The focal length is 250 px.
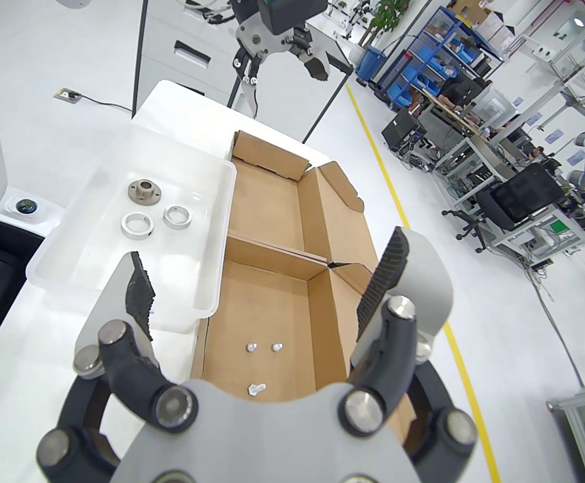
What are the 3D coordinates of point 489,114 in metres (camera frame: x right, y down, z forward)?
(3.001, -1.934, 3.825)

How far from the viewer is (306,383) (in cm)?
40.5

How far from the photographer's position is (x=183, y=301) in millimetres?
374

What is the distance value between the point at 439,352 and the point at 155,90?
2.179 meters

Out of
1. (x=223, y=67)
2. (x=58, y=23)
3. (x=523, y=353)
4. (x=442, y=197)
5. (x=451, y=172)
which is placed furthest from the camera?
(x=451, y=172)

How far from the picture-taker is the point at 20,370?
9.39 inches

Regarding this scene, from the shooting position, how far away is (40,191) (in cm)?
93.5

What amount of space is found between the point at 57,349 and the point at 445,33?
673.7cm

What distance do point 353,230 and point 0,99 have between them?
5.991 ft

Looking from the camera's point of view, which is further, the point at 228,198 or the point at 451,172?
the point at 451,172

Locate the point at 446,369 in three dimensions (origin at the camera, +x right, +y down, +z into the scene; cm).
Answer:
(103.1, 86.7, 173.0)

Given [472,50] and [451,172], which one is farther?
[472,50]

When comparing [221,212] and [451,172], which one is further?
[451,172]

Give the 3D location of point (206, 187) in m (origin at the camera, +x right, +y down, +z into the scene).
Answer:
(-0.178, -0.109, 0.492)

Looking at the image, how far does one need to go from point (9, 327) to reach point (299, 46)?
50.9 cm

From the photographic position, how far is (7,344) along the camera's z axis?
0.796 feet

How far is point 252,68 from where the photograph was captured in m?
0.333

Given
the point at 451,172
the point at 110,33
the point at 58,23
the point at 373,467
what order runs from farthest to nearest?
the point at 451,172 → the point at 110,33 → the point at 58,23 → the point at 373,467

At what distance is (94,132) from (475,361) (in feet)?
9.664

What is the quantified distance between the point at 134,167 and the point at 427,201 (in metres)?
3.450

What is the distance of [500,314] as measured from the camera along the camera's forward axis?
2.513m

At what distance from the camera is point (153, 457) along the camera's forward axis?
4.8cm

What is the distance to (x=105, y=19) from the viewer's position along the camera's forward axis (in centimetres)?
193.4
